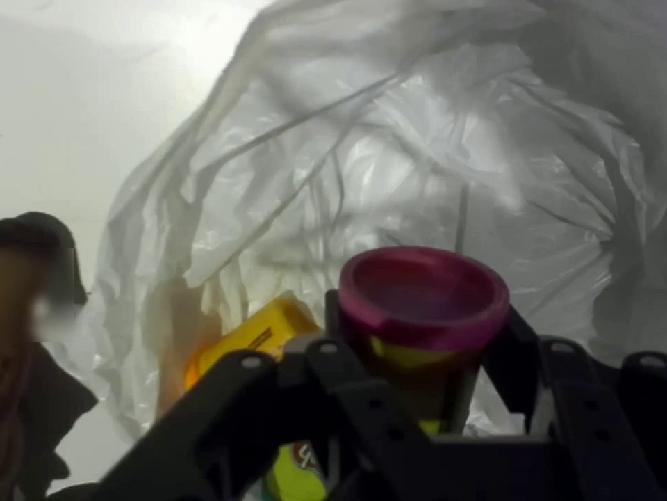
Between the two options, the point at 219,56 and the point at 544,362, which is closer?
the point at 544,362

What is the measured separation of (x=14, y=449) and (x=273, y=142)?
21.4 cm

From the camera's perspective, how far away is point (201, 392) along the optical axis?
10.6 centimetres

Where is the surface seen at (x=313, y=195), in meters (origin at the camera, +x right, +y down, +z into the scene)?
(-0.009, -0.025, 0.232)

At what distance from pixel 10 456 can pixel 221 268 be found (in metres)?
0.150

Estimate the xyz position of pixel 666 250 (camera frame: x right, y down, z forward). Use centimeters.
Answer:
(14.3, 0.0, 22.2)

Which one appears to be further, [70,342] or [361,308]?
[70,342]

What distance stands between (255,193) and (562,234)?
14.0 centimetres

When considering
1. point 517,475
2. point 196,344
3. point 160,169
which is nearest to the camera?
point 517,475

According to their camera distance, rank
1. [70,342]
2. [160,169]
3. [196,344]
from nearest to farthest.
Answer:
[160,169]
[70,342]
[196,344]

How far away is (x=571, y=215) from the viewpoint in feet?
0.756

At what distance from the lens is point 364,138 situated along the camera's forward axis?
225 mm

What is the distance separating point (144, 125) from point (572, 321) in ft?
0.737

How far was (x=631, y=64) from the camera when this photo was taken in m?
0.193

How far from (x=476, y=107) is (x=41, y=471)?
32.8 cm

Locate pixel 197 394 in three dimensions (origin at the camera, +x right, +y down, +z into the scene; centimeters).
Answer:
(-2.8, 3.0, 10.6)

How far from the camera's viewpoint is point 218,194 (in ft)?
0.701

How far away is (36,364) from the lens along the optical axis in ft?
0.936

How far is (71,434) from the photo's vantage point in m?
0.302

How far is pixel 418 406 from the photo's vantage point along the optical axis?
0.500ft

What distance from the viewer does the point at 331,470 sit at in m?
0.108

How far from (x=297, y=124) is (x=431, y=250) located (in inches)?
3.03

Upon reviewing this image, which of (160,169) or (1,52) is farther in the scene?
(1,52)
